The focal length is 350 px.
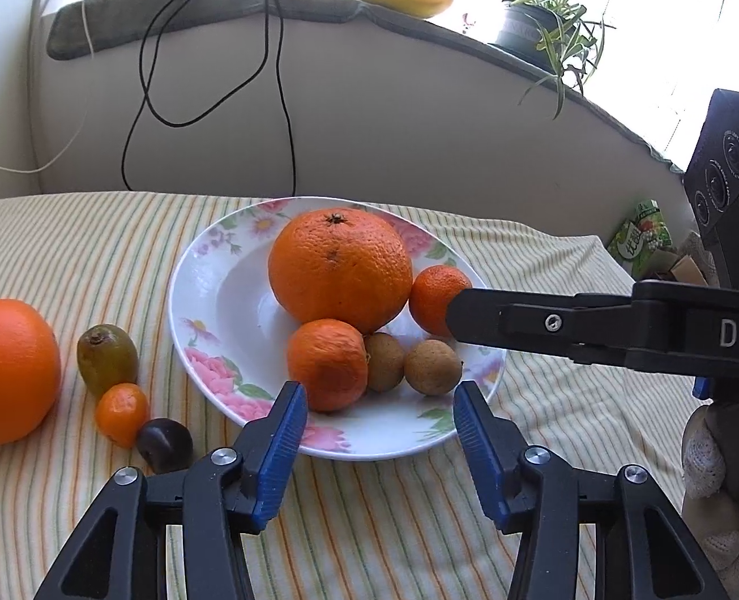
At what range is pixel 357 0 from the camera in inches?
12.01

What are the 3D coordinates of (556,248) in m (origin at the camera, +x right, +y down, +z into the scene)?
(0.207, -0.057, 0.342)

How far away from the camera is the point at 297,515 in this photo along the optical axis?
121mm

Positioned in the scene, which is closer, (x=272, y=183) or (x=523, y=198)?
(x=272, y=183)

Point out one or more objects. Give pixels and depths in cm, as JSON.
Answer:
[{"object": "kumquat", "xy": [122, 413], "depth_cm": 11.1}, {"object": "green fruit", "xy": [106, 352], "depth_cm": 12.1}, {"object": "potted plant", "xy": [543, 31], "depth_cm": 28.8}, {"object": "floral plate", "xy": [206, 314], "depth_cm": 15.5}, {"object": "dark chestnut-like fruit", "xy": [165, 444], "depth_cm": 11.1}]

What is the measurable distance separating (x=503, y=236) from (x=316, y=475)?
0.932ft

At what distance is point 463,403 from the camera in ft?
0.35

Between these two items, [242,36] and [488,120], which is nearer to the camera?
[242,36]

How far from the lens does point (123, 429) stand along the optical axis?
0.11 metres

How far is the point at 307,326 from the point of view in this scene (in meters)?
0.14

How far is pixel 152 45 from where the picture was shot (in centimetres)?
26.3

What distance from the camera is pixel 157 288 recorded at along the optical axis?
0.18m

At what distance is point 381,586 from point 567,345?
11.5cm

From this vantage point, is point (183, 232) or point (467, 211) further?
point (467, 211)

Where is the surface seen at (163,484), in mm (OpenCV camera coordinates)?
(-53, 47, 68)

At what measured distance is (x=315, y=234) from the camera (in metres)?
0.16

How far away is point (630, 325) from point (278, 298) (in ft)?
0.48

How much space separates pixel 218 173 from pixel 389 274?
384 millimetres
